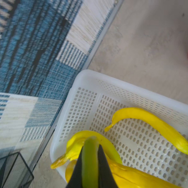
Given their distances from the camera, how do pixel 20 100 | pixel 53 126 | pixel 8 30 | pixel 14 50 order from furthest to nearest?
pixel 53 126 > pixel 20 100 > pixel 14 50 > pixel 8 30

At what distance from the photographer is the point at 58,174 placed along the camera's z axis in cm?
42.8

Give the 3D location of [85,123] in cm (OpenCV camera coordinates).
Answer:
(-2.9, 9.4, 36.6)

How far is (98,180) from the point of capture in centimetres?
6.4

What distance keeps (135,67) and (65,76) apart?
257 millimetres

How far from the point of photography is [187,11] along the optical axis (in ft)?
0.87

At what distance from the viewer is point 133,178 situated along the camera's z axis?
0.18 m

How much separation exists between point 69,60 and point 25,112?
0.774ft

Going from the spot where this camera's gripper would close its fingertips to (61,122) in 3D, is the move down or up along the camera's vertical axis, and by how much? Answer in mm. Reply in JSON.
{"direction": "down", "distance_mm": 29}

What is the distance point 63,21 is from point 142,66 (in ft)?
0.86

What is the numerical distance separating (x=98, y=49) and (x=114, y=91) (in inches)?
7.33

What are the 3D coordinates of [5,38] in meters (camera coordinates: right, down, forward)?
(-0.204, -0.120, 0.238)

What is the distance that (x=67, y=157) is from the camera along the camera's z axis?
11.01 inches

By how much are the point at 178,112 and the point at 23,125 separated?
46.7 cm

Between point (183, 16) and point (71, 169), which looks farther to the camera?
point (183, 16)

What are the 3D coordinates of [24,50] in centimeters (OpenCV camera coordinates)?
(-18.6, -10.7, 27.7)

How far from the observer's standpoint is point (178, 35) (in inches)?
10.54

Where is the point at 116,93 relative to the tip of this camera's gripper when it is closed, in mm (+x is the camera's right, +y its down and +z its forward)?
(64, -51, 199)

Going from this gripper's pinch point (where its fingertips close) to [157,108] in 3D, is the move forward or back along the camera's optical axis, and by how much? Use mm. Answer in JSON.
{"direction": "forward", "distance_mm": 117}

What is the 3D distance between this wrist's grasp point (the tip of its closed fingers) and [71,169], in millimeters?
194

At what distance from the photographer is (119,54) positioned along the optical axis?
0.34m

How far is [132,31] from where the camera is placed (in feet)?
1.09

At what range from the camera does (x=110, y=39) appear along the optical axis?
0.37 meters

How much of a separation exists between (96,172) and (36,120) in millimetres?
433

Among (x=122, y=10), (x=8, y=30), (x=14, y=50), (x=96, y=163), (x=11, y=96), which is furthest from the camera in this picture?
(x=122, y=10)

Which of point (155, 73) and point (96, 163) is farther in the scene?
point (155, 73)

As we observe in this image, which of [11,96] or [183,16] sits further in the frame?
[11,96]
